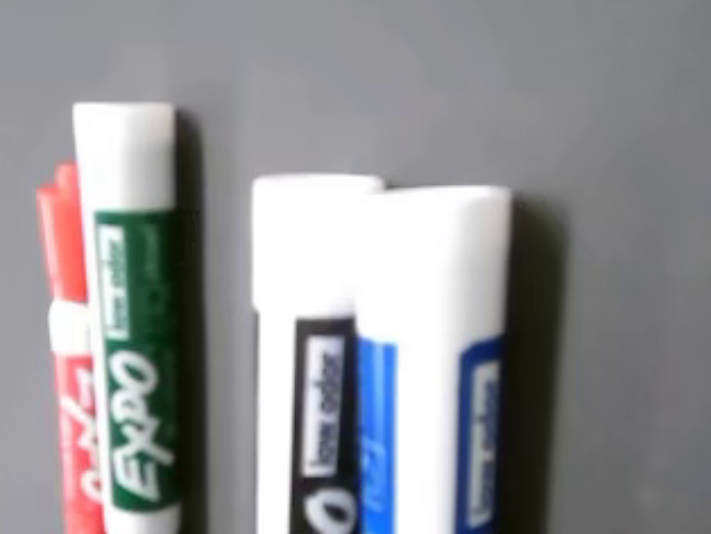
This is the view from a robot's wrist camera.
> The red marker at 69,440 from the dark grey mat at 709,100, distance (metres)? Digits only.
0.144
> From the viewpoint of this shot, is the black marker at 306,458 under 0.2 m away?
Yes.
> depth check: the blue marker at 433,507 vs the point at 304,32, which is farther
point at 304,32
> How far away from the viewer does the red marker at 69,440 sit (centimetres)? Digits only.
17.3
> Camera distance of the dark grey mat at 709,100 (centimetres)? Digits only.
8.7
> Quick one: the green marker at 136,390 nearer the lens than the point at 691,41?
No.
